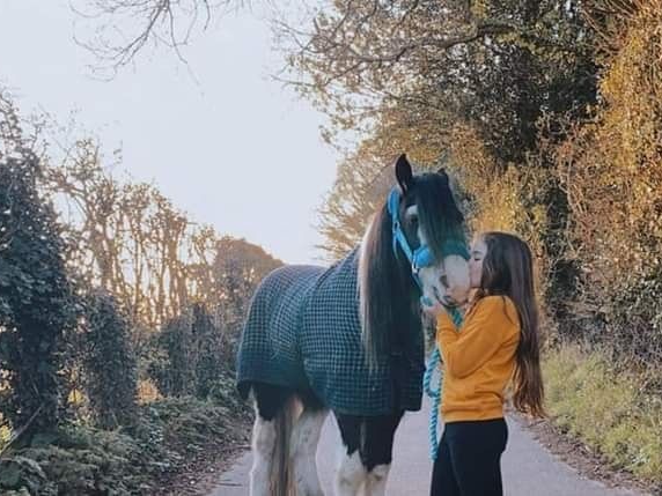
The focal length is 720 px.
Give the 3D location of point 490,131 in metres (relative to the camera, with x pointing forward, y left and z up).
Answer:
(11.18, -2.49, 1.83)

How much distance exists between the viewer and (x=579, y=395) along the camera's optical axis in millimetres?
7643

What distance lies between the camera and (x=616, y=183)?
21.1ft

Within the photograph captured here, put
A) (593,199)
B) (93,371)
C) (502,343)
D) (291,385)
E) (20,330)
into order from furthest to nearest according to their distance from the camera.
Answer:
(593,199), (93,371), (20,330), (291,385), (502,343)

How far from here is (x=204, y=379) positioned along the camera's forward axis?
916 centimetres

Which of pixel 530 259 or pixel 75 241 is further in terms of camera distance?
pixel 75 241

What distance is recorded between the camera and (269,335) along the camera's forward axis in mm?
3803

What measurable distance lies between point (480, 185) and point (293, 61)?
4.71 metres

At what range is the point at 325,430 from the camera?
8.11 m

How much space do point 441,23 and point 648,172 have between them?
5.34m

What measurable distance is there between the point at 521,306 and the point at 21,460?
2.91 metres

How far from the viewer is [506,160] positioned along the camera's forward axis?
1158 cm

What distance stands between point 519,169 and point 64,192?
275 inches

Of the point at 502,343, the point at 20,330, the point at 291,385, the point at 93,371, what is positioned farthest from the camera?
the point at 93,371

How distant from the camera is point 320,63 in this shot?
423 inches

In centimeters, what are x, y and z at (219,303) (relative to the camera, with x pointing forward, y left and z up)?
(1101, 167, -84)

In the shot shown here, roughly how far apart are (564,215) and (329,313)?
7761mm

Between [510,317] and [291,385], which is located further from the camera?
[291,385]

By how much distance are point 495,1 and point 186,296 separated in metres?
5.48

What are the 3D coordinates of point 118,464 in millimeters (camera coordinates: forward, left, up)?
(4925, 1410, -1443)

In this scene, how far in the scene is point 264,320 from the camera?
389cm

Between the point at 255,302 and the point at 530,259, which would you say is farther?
the point at 255,302

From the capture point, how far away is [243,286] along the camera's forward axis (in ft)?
39.7
